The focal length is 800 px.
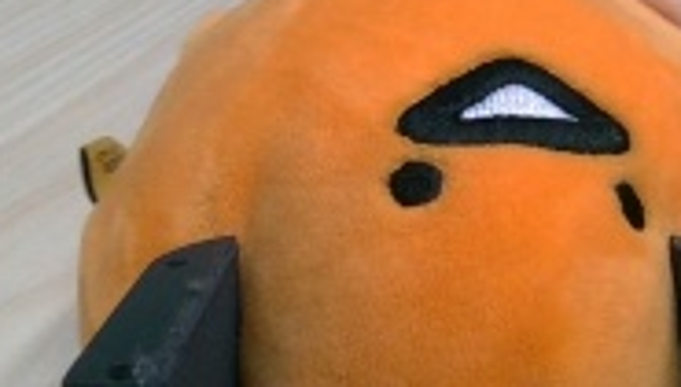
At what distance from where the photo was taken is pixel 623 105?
0.305ft

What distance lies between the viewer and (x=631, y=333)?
79mm

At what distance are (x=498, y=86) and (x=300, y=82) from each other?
24 mm

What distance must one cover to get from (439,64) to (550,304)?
32 millimetres

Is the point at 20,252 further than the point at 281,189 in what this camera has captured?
Yes

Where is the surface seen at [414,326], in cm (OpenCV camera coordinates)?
(0.7, 1.3, 7.9)

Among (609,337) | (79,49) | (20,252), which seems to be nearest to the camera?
(609,337)

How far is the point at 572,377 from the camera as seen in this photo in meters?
0.076

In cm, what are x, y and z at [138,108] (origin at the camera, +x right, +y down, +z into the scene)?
(-6.1, -2.6, 25.0)

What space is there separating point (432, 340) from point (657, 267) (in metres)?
0.027

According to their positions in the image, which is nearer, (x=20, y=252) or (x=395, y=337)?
(x=395, y=337)

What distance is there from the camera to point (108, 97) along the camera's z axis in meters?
0.254

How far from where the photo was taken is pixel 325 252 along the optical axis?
8.5cm

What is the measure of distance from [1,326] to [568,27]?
0.485ft

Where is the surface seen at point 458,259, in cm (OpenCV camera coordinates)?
(1.2, 0.7, 8.0)

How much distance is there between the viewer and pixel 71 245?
20.7cm

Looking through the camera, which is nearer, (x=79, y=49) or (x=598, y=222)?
(x=598, y=222)

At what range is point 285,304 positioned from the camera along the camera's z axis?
86 millimetres

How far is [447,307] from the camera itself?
0.078 meters

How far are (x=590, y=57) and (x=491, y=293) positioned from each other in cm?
3.5

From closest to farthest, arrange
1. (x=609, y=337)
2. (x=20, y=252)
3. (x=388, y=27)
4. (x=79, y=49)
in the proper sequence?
(x=609, y=337) < (x=388, y=27) < (x=20, y=252) < (x=79, y=49)

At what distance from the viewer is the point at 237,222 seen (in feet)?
0.310

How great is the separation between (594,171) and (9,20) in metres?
0.250
